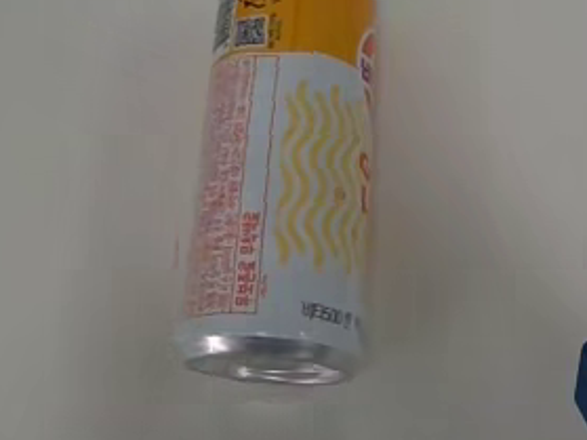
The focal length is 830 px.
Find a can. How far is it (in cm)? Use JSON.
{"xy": [287, 156], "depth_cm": 22.9}
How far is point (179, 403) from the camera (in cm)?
25.6
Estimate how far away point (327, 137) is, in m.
0.233
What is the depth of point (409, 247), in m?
0.261
